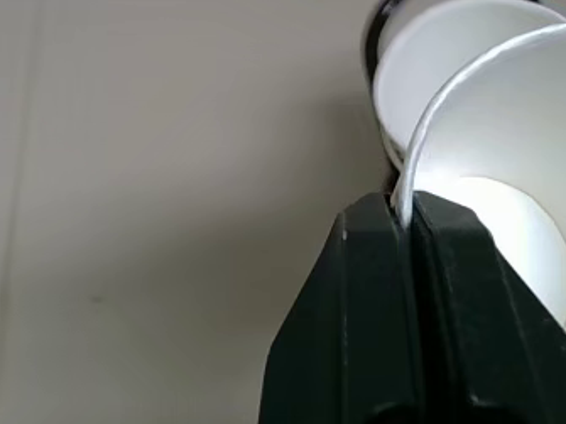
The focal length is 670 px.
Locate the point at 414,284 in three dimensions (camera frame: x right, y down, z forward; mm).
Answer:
(16, 9, 78)

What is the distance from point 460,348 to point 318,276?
1.8cm

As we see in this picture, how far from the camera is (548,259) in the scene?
6.11 inches

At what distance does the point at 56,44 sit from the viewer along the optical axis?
0.416 meters

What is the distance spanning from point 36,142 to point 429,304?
35.8 cm

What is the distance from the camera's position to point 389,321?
6.6 cm

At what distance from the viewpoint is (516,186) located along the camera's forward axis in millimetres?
156

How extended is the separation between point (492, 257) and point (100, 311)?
29.3 cm

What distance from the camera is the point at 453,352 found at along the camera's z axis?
0.207ft

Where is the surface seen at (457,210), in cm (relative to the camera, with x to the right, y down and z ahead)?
(2.2, 0.0, 8.3)

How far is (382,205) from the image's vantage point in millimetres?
85

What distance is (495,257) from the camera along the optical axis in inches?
2.83

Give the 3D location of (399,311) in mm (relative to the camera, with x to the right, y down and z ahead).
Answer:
(12, 10, 67)

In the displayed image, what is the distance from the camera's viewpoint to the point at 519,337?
2.52 inches

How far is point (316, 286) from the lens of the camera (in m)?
0.073
